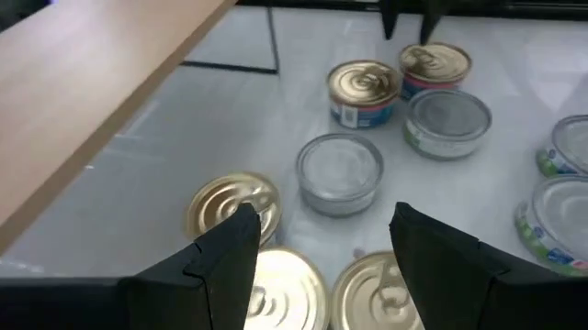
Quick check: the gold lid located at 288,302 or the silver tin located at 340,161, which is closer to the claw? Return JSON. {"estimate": "gold lid"}
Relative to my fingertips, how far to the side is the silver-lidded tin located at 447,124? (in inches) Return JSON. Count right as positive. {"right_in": 5.9}
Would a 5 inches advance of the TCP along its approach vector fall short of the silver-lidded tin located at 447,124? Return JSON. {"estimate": true}
